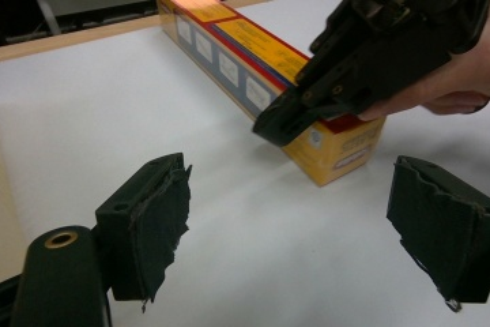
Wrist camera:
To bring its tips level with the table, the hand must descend eighty-six millimetres.
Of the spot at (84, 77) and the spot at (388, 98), the spot at (84, 77) is lower.
